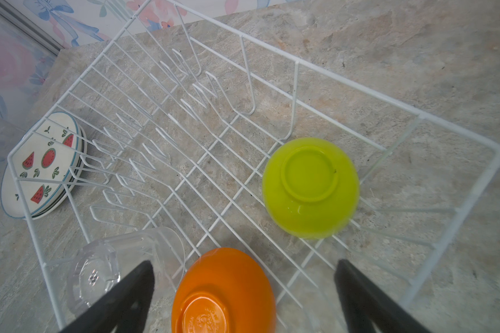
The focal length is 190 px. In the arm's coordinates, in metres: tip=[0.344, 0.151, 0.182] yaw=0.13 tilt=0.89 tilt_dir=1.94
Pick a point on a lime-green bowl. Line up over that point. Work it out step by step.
Lime-green bowl: at (311, 184)
Spot straight below the gripper: (279, 255)
Gap right in the picture ≈ 0.043 m
Gap up in the picture ≈ 0.061 m
Picture right, in the arm's axes = (cos(yaw), sin(yaw)) = (cos(0.13), sin(0.13)) = (0.992, 0.130)
Picture up, in the arm's axes = (-sin(yaw), cos(yaw)) = (-0.130, 0.992)
Move = gap right × picture right + gap up × picture up = 0.043 × (0.992, 0.130) + 0.061 × (-0.130, 0.992) = (0.035, 0.066) m
New position = tip + move = (0.344, 0.151) + (0.035, 0.066) = (0.379, 0.217) m
Length of the move = √(0.035² + 0.066²) = 0.075 m
Already lined up (within 0.02 m)? 0.075 ≥ 0.02, so no
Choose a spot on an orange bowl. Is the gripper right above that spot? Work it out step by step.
Orange bowl: at (224, 300)
Spot straight below the gripper: (279, 255)
Gap right in the picture ≈ -0.043 m
Gap up in the picture ≈ -0.032 m
Picture right, in the arm's axes = (cos(yaw), sin(yaw)) = (cos(0.13), sin(0.13)) = (0.992, 0.130)
Picture up, in the arm's axes = (-sin(yaw), cos(yaw)) = (-0.130, 0.992)
Move = gap right × picture right + gap up × picture up = -0.043 × (0.992, 0.130) + (-0.032) × (-0.130, 0.992) = (-0.038, -0.037) m
New position = tip + move = (0.344, 0.151) + (-0.038, -0.037) = (0.306, 0.114) m
Length of the move = √((-0.038)² + (-0.037)²) = 0.053 m
Lined up (within 0.02 m)? 0.053 ≥ 0.02, so no
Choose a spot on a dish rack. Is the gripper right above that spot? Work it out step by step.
Dish rack: at (186, 109)
Spot straight below the gripper: (279, 255)
Gap right in the picture ≈ -0.147 m
Gap up in the picture ≈ 0.224 m
Picture right, in the arm's axes = (cos(yaw), sin(yaw)) = (cos(0.13), sin(0.13)) = (0.992, 0.130)
Picture up, in the arm's axes = (-sin(yaw), cos(yaw)) = (-0.130, 0.992)
Move = gap right × picture right + gap up × picture up = -0.147 × (0.992, 0.130) + 0.224 × (-0.130, 0.992) = (-0.175, 0.203) m
New position = tip + move = (0.344, 0.151) + (-0.175, 0.203) = (0.169, 0.354) m
Length of the move = √((-0.175)² + 0.203²) = 0.268 m
Lined up (within 0.02 m)? 0.268 ≥ 0.02, so no
